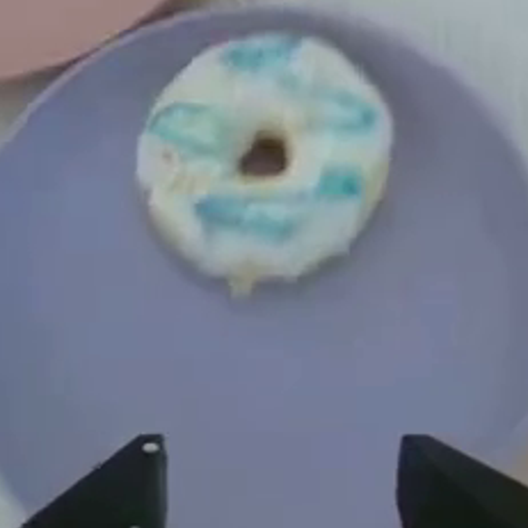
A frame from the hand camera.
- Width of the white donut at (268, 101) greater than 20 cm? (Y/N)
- N
